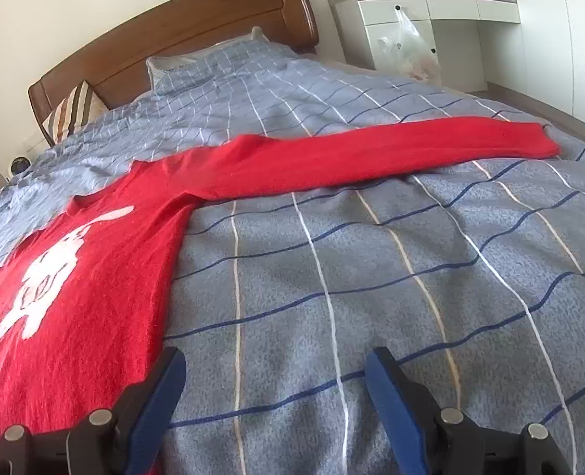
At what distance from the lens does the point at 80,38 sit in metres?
1.377

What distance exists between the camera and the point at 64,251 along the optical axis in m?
0.305

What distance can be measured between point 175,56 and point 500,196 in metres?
1.757

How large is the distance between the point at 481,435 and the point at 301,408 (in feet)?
0.251

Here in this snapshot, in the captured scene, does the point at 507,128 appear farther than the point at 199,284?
Yes

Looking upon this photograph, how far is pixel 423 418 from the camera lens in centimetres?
6.8

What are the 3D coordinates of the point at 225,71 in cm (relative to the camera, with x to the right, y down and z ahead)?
(-28.3, -74.6, 126.6)

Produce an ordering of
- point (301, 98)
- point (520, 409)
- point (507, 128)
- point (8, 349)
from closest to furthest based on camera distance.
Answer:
point (520, 409) → point (8, 349) → point (507, 128) → point (301, 98)

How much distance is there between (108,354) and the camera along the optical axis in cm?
15.6

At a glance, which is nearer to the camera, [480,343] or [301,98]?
[480,343]

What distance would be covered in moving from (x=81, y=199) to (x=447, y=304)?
0.535m

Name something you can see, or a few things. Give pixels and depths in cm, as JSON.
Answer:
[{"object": "red knit sweater", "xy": [88, 297], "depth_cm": 20.0}, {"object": "white desk", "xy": [416, 16], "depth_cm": 129.6}, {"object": "blue checked bed cover", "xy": [427, 307], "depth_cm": 13.9}, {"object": "wooden headboard", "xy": [177, 37], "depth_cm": 146.5}]

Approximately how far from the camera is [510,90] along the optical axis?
1736 mm

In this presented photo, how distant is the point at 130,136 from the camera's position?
2.960 feet

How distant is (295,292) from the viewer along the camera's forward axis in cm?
16.8

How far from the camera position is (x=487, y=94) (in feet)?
6.356

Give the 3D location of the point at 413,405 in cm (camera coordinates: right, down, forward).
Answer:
(3.4, 4.4, 7.4)

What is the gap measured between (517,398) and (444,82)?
244.2cm
